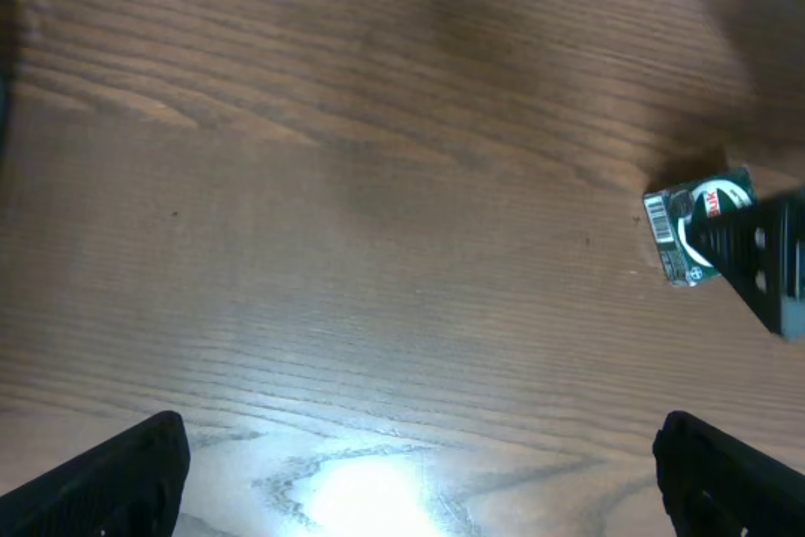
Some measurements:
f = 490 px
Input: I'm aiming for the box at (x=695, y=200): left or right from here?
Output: right
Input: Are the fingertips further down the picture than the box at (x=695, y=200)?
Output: yes
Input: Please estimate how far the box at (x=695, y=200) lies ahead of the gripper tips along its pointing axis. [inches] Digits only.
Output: 8.8
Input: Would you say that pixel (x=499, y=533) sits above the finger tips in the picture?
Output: no
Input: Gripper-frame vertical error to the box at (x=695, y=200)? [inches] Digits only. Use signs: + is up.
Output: -0.9
